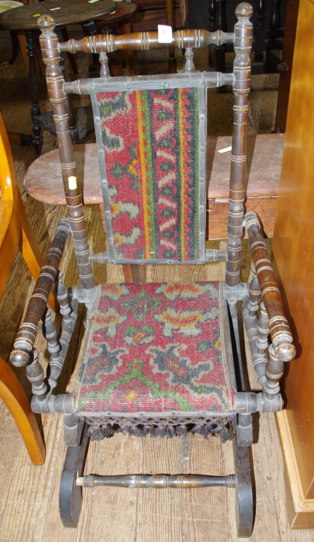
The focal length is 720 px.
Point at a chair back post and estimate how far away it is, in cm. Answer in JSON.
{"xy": [239, 141], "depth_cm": 112.4}
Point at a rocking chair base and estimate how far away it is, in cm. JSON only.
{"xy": [155, 481], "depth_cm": 120.1}
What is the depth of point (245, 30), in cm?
104.6
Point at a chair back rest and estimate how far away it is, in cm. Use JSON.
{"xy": [151, 140], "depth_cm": 113.9}
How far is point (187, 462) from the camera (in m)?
1.323
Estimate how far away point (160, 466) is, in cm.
132.2
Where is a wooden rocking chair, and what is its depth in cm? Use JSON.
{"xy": [154, 322], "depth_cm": 121.0}
